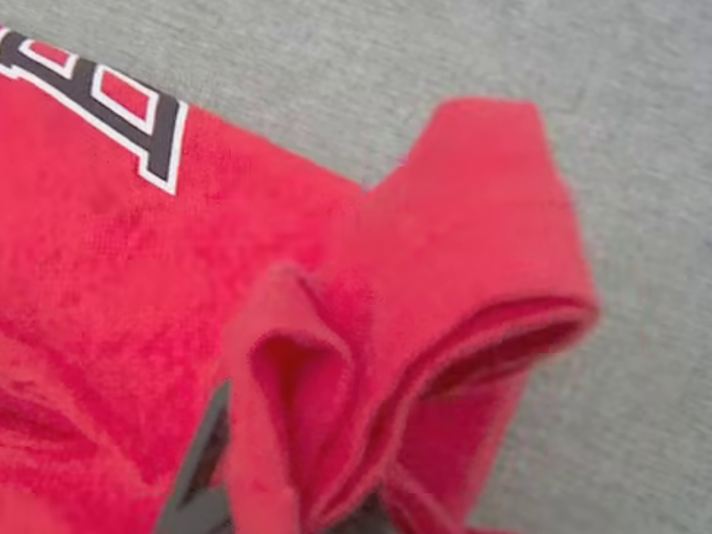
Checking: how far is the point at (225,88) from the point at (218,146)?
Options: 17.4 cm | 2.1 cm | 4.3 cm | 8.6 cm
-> 2.1 cm
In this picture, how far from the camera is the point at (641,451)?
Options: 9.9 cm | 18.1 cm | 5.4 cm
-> 18.1 cm
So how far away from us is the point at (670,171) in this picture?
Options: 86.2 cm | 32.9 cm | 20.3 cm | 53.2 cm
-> 20.3 cm
